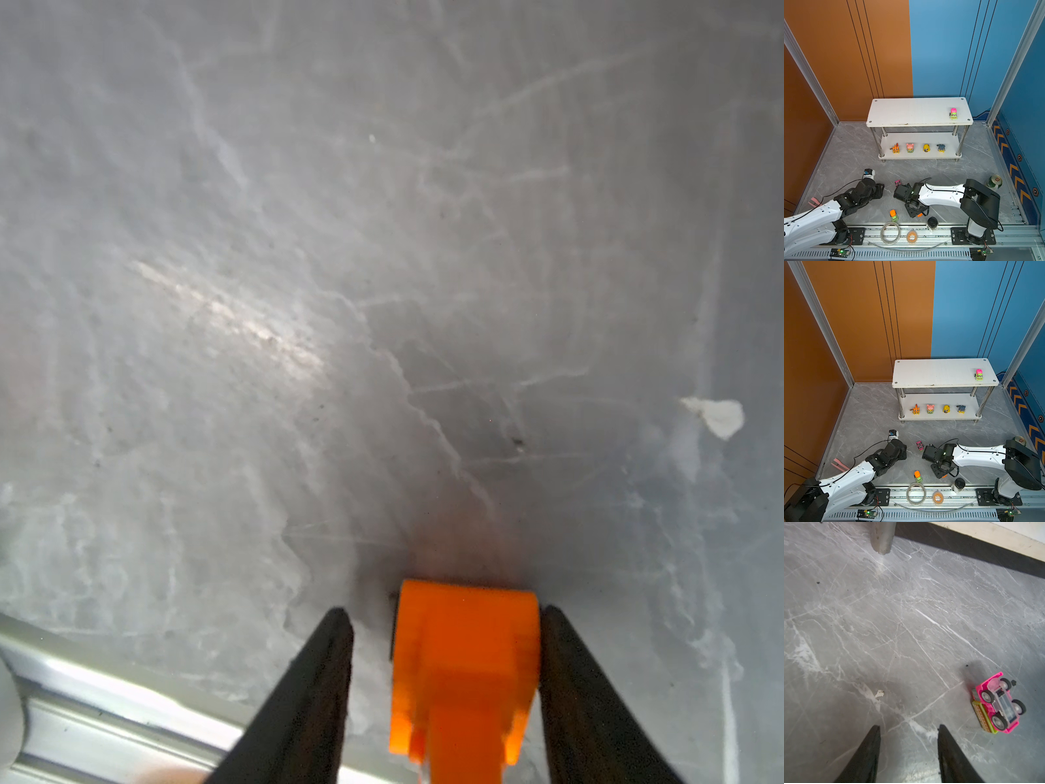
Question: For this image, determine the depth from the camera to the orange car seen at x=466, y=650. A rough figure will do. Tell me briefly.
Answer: It's roughly 8 centimeters from the lens.

